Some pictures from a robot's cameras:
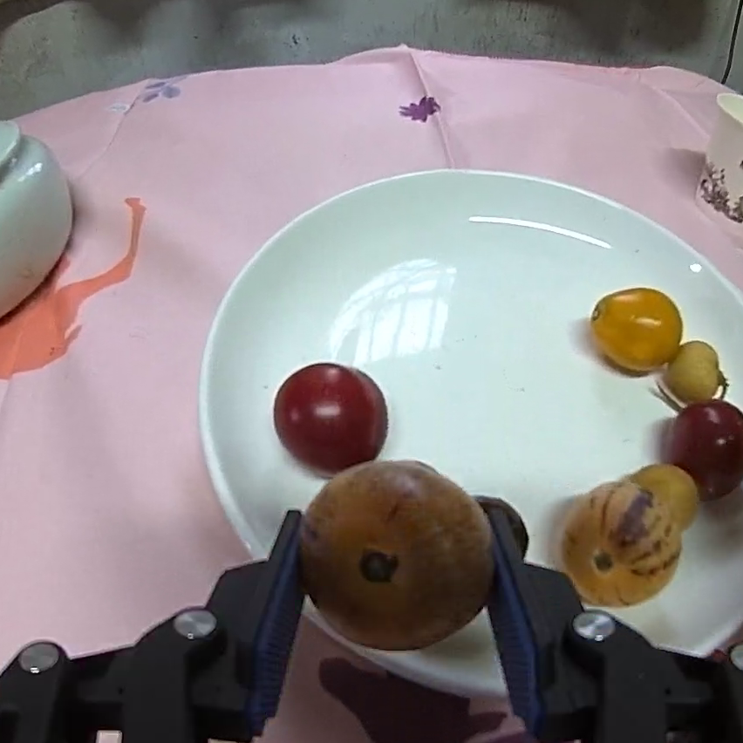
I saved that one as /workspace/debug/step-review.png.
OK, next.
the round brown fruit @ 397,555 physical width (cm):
3.6
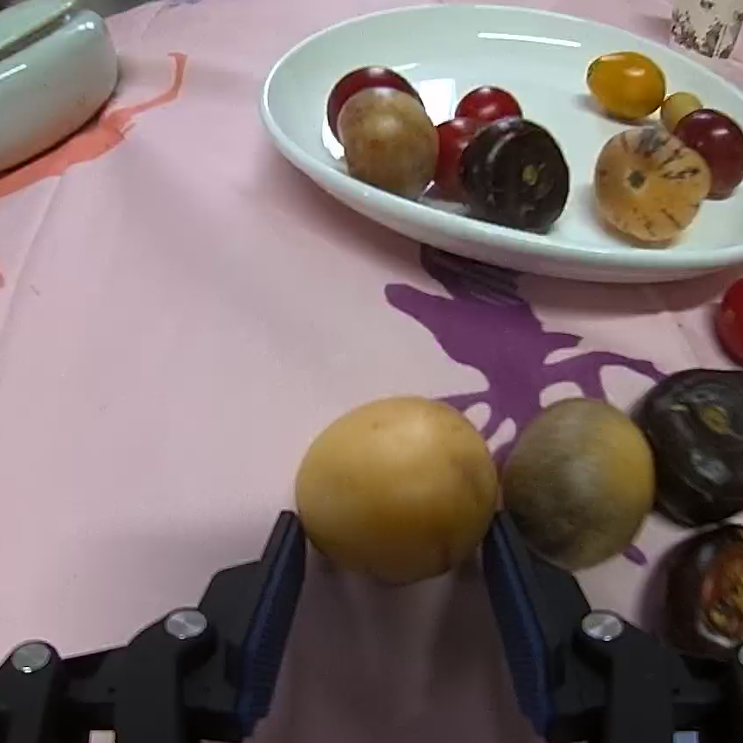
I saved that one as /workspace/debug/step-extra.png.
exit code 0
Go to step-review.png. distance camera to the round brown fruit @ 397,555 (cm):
9.4
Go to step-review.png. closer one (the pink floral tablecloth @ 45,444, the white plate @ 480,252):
pink floral tablecloth
